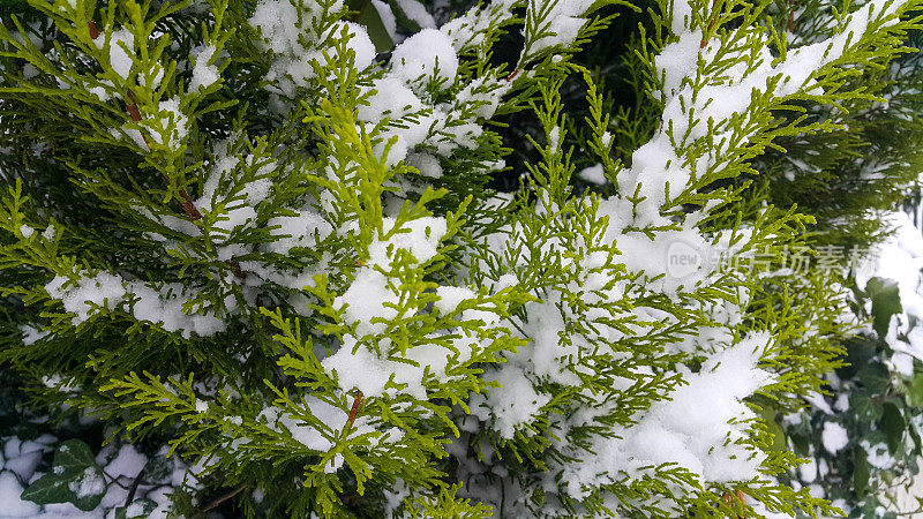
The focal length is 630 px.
### Estimate depth: the point at (652, 173). Roughly is fine. Answer in a sentence.
The camera is 402 mm from the point at (652, 173).

### Please tell me the depth of the dark green ivy leaf seen at (69, 479) as seen from the camera. Roughly is fine. Tell me briefly.
About 499 mm.

### Based on this photo, what's the distance between the dark green ivy leaf seen at (69, 479) and the point at (734, 148)? Roughly is fine. Answer in a sentence.
It comes to 540 mm.

### What's the distance to the point at (734, 148) from the camera position? Roughly is fine. Tell me briefly.
Maybe 368 mm.

### Depth estimate for the point at (441, 367), please. Roughly is fine. Tell me briefly.
Maybe 322 mm.

### Depth reading at the point at (292, 15)? Roughly is fine. Answer in a sentence.
Its depth is about 373 mm.

